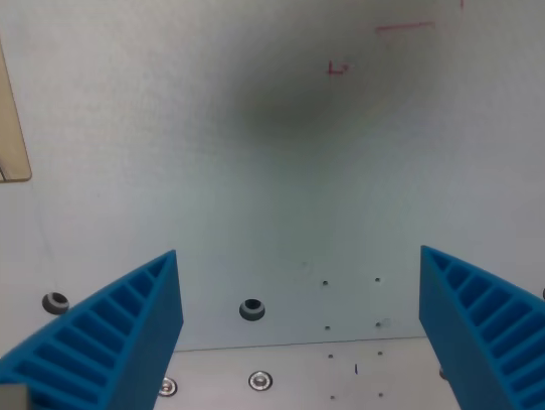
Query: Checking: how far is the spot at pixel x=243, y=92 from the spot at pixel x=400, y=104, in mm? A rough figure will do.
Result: 75
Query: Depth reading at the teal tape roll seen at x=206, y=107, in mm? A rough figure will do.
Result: teal tape roll not found
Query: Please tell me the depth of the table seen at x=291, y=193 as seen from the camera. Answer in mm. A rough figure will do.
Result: 308
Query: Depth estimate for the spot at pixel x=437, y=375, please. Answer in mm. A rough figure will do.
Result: 351
